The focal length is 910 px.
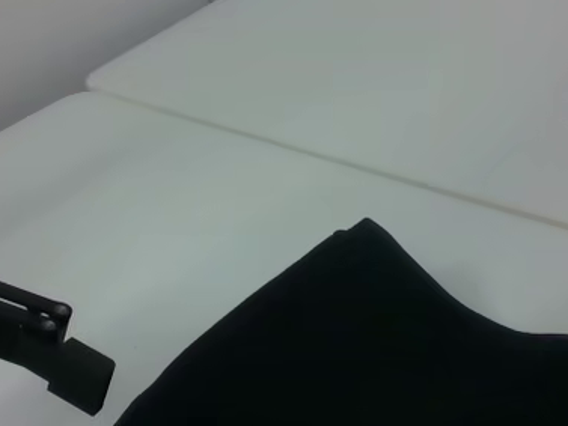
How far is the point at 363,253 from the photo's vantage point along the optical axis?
455 millimetres

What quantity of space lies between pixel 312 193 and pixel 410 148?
68 mm

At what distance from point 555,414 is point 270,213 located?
0.785 ft

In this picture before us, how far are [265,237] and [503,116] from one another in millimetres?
166

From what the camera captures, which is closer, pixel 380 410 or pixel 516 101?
pixel 380 410

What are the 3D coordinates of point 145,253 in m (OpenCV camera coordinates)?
(-0.084, 0.025, 0.549)

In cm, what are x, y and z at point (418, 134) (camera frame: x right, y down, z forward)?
(8.4, -4.9, 58.1)

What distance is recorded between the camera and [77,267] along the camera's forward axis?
55.8 cm

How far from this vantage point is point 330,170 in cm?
57.3

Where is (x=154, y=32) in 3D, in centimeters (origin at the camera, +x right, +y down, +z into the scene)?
(-13.0, -18.1, 92.2)

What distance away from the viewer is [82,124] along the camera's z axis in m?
0.76

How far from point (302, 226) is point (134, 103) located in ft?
0.96

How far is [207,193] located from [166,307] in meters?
0.12

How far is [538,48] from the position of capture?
63.1cm

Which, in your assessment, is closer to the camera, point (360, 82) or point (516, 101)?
point (516, 101)

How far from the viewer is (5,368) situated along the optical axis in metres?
0.48

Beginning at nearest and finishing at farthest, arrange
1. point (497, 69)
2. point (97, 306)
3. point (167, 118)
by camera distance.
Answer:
point (97, 306) → point (497, 69) → point (167, 118)

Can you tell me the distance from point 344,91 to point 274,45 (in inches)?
5.32

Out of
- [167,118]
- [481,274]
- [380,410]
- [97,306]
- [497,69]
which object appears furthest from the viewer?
[167,118]

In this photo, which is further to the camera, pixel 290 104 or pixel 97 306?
pixel 290 104

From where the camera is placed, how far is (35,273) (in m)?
0.57

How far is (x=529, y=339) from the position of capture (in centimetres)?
39.0

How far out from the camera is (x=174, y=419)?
1.287 feet
